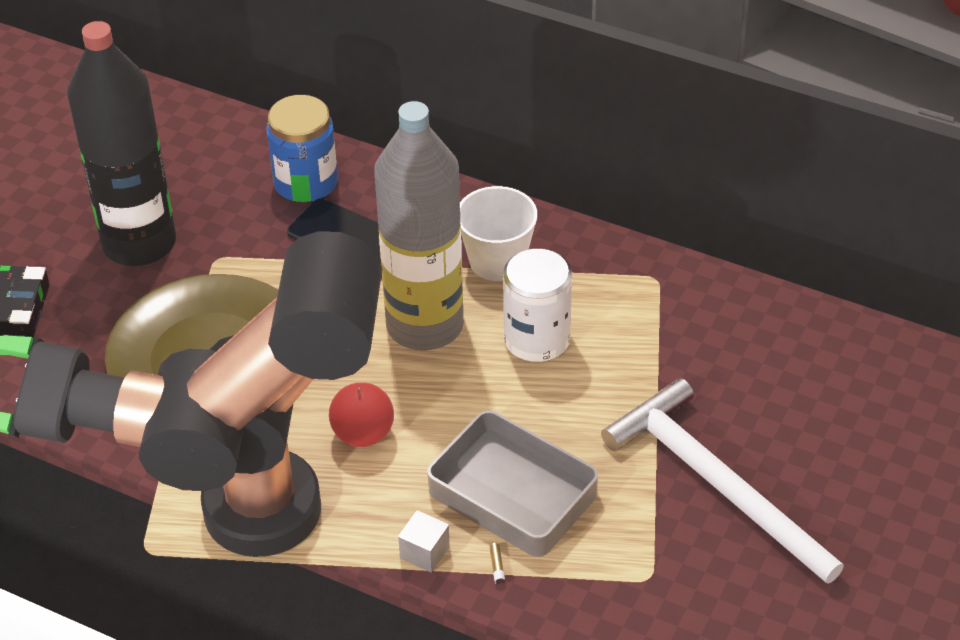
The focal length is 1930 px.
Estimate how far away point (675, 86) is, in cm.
228.3
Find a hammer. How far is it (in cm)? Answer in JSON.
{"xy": [717, 473], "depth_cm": 198.4}
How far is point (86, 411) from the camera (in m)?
1.817
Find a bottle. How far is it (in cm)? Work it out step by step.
Position in the image: (420, 234)
Edge pixels: (378, 227), (460, 223)
Apparent size = √((460 - 378)² + (227 - 223)²) = 82 px
True size ≈ 8.6 cm
Depth = focal length × true size / apparent size = 1930 × 8.6 / 82 = 202.4 cm
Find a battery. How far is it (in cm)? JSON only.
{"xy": [497, 563], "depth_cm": 192.7}
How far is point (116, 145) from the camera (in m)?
2.102
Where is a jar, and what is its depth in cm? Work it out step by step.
Position in the image: (302, 148)
Edge pixels: (296, 95), (308, 201)
Apparent size = √((308 - 296)² + (201 - 95)²) = 107 px
True size ≈ 12.7 cm
Depth = focal length × true size / apparent size = 1930 × 12.7 / 107 = 229.1 cm
